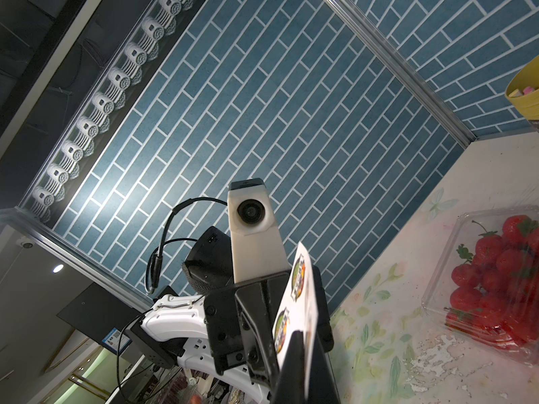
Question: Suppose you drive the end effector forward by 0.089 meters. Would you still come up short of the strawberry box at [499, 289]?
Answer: yes

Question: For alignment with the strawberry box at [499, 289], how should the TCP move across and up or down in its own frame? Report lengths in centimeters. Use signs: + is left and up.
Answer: [-28.1, -15.0]

